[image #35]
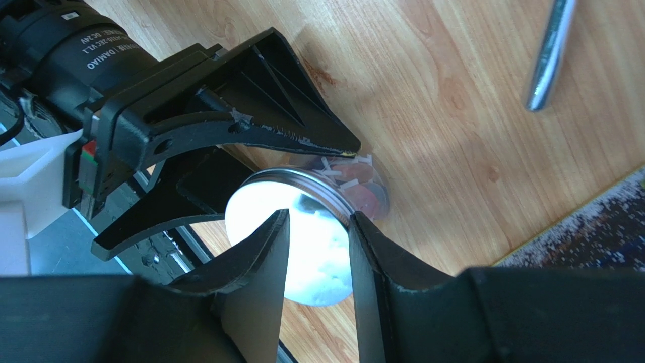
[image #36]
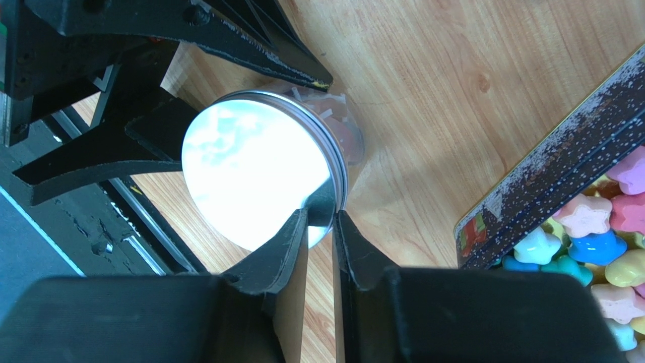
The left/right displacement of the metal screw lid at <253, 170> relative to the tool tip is 1.1 inches left.
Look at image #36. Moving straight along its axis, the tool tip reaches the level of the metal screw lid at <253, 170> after 0.7 inches.
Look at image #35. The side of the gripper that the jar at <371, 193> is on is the right.
